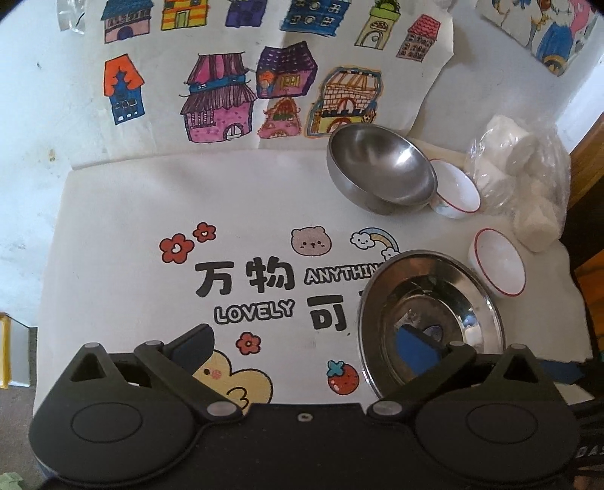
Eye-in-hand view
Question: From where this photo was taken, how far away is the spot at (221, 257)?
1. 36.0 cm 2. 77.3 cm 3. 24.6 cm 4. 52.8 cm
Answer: 3

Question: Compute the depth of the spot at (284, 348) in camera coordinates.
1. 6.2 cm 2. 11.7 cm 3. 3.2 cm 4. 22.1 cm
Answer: 4

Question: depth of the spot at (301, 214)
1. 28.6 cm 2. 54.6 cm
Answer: 1

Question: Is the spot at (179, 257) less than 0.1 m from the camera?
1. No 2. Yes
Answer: 1

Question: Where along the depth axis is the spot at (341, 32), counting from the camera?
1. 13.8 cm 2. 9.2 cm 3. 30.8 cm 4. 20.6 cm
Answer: 4

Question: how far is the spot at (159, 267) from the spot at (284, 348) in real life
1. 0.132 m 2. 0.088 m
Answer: 1

